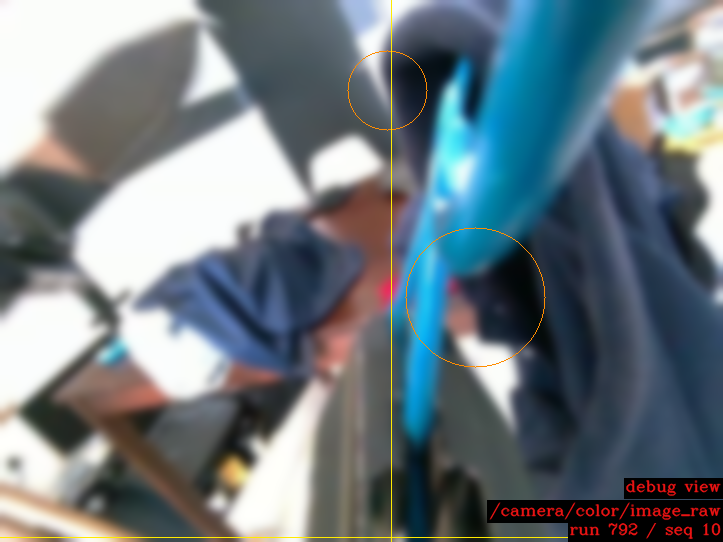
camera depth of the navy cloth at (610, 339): 108 mm
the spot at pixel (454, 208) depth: 60 mm
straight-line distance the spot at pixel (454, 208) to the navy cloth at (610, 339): 72 mm
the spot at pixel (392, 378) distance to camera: 77 mm
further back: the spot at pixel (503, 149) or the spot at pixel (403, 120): the spot at pixel (403, 120)
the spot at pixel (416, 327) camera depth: 67 mm
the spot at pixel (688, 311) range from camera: 122 mm
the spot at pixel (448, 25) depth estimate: 90 mm
